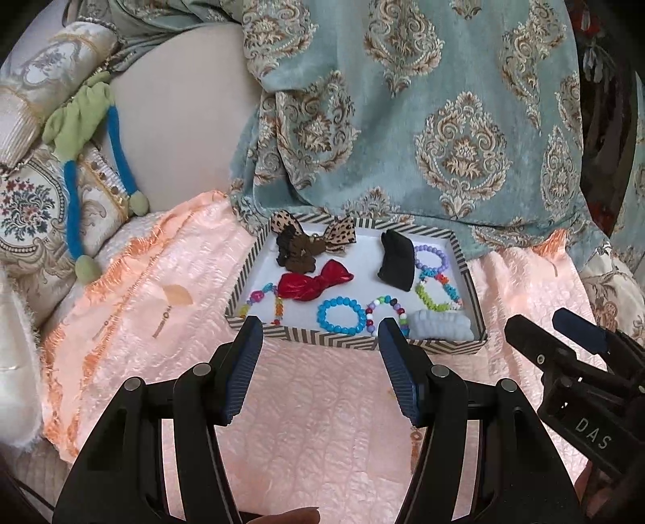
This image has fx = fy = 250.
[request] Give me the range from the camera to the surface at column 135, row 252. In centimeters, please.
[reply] 39.7 centimeters
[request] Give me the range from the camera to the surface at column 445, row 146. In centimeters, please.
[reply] 39.5 centimeters
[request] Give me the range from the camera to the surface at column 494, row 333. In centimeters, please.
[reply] 27.4 centimeters
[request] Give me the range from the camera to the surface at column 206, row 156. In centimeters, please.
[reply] 52.1 centimeters
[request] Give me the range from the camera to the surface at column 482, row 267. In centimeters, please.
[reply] 38.3 centimeters
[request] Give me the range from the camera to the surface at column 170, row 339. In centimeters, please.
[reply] 28.7 centimeters
